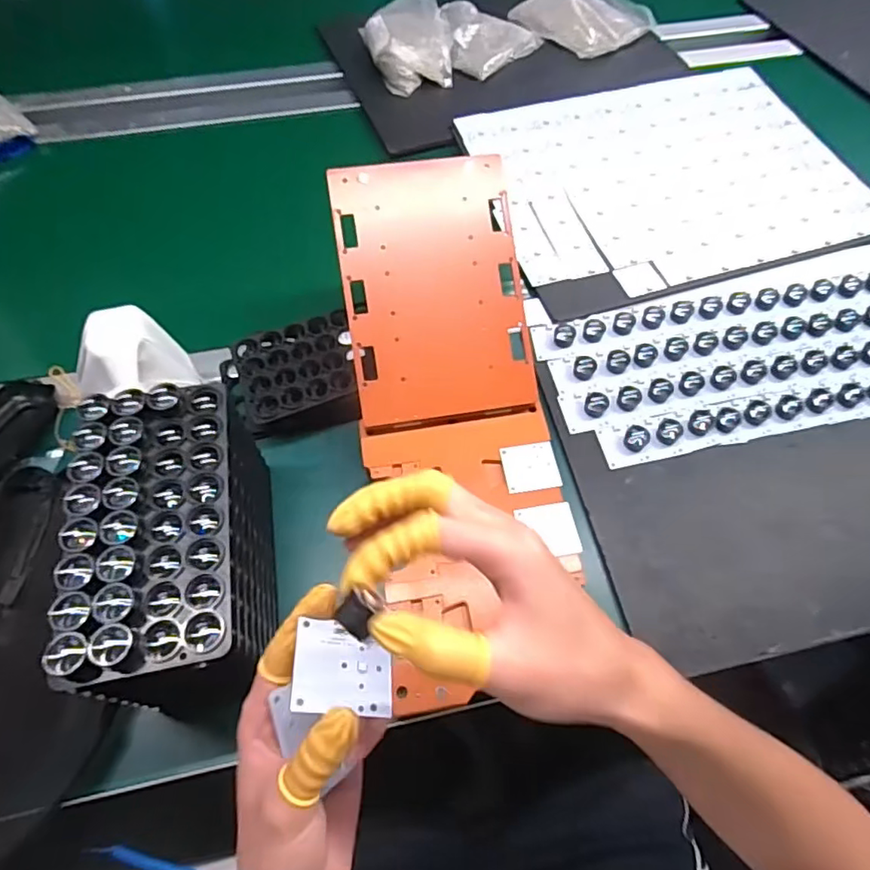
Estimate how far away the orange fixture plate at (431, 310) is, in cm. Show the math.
Edge pixels: (412, 160), (452, 421)
Physical size ≈ 24.0 cm
Size in the image = √((452 − 412)² + (421 − 160)²) = 264 px
Focal length ≈ 570 px
Depth = focal length × physical size ÷ size in the image = 570 × 24.0 ÷ 264 = 51.8 cm
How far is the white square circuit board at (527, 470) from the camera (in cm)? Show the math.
Edge pixels: (503, 471), (556, 462)
Physical size ≈ 4.9 cm
Size in the image = √((556 − 503)² + (471 − 462)²) = 54 px
Depth = focal length × physical size ÷ size in the image = 570 × 4.9 ÷ 54 = 51.7 cm
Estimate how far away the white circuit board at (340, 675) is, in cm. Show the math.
Edge pixels: (292, 668), (391, 668)
Physical size ≈ 4.7 cm
Size in the image = 391 − 292 = 99 px
Depth = focal length × physical size ÷ size in the image = 570 × 4.7 ÷ 99 = 27.1 cm
